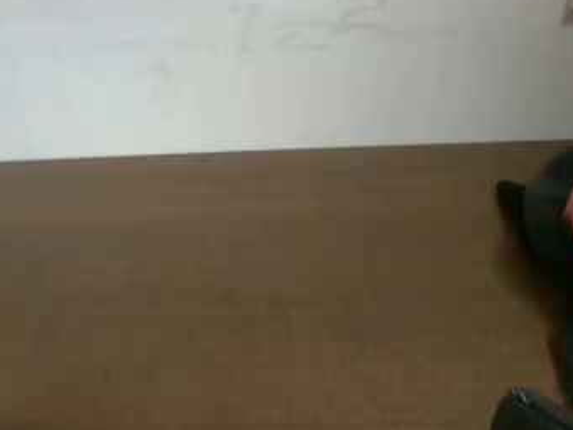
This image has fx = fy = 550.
- As seen in the photo, which lies farther from the camera: the spot at (43, 60) or the spot at (411, 417)? Tell me briefly.
- the spot at (43, 60)
- The spot at (365, 307) or the spot at (274, 5): which one is nearer the camera? Tell me briefly.
- The spot at (365, 307) is the nearer one.
- Which is the closer of the two, the spot at (379, 334) or the spot at (178, 202)? Tell me briefly.
- Closer: the spot at (379, 334)
- depth of the spot at (496, 2)
(Unit: cm) No need to be exact. Tell me briefly.
- I'd say 58 centimetres.
